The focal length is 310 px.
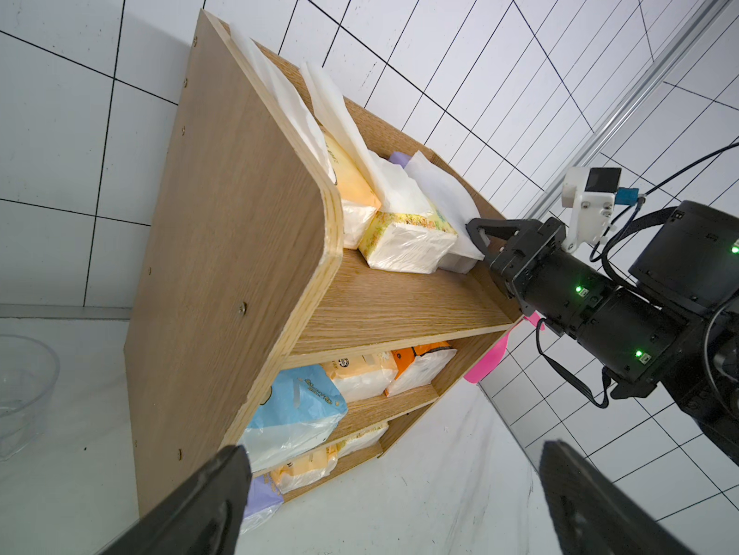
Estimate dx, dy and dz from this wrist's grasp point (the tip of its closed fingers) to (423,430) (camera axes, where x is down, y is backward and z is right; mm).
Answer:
(240, -530, 107)

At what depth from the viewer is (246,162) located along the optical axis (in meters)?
0.176

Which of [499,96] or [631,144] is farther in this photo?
[631,144]

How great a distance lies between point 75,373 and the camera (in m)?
0.392

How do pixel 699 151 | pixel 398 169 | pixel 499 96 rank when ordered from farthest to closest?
pixel 699 151 > pixel 499 96 > pixel 398 169

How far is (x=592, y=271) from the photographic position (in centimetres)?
22.1

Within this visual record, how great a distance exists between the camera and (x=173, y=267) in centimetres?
27.4

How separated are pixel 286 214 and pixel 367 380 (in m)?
0.242

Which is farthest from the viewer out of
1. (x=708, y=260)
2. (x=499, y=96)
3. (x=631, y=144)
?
(x=631, y=144)

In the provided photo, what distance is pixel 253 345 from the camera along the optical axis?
16.4cm

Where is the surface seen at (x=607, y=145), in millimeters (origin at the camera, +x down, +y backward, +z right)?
(-302, -735, 585)

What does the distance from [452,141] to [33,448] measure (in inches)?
26.93

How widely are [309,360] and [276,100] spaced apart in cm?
14.0

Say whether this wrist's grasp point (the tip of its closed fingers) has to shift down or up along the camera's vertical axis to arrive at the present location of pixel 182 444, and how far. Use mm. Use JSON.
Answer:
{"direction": "down", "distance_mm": 67}

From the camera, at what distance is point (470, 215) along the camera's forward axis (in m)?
0.333

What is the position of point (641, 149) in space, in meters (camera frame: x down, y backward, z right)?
(-0.277, -0.687, 0.627)

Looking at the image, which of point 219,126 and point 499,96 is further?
point 499,96

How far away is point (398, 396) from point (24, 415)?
36.1 centimetres

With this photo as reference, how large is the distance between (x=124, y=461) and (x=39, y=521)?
6.8 centimetres

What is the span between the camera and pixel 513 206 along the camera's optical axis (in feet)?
2.654

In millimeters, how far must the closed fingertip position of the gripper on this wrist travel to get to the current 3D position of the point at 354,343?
101

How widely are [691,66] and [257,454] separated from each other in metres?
1.024

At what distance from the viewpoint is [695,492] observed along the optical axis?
57.9cm

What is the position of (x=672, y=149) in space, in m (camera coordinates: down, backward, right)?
(-0.262, -0.645, 0.660)

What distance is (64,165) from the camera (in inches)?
14.13

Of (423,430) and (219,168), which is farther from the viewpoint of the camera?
(423,430)

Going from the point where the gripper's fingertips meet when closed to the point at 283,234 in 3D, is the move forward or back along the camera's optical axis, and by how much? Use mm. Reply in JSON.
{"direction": "forward", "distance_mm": 52}
